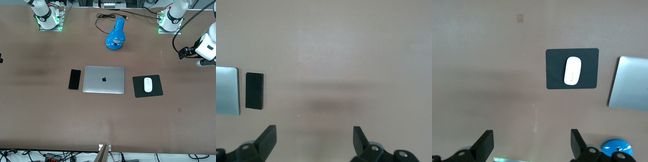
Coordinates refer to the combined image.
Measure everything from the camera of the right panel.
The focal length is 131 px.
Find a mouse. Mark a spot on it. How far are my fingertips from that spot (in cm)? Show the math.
Where the fingertips would meet: at (532, 131), depth ≈ 16.4 cm
Mouse: at (572, 70), depth ≈ 51.0 cm
Forward = object depth - fingertip depth = 51.0 - 16.4 = 34.6 cm
Right of the fingertips ≈ 13.4 cm
Down from the fingertips ≈ -10.8 cm
Straight-line distance = √(forward² + right² + down²) = √(34.6² + 13.4² + (-10.8)²) = 38.6 cm
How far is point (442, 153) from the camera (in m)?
0.639
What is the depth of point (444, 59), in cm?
53.5
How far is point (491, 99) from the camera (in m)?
0.568
